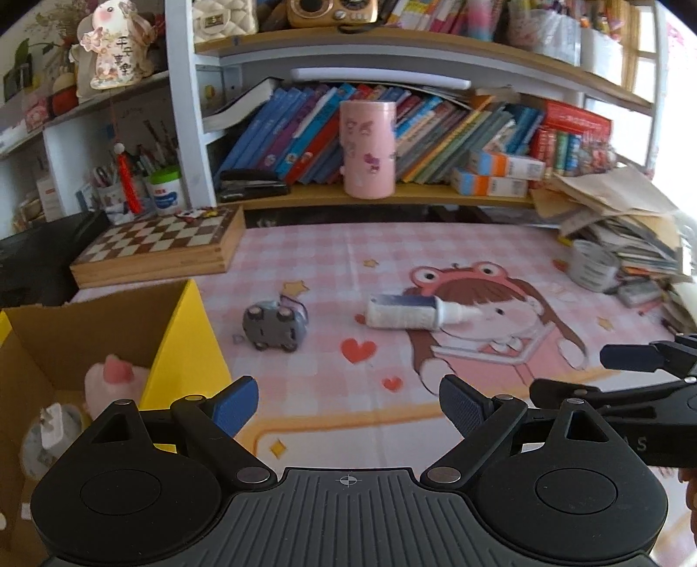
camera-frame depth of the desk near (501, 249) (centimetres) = 46
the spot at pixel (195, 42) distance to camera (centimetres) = 34
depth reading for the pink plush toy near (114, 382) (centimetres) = 16
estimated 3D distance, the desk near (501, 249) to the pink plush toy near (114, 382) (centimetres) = 50
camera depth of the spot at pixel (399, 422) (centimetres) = 24
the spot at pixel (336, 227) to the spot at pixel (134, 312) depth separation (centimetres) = 32
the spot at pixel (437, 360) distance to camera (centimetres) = 29
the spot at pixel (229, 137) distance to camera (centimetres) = 53
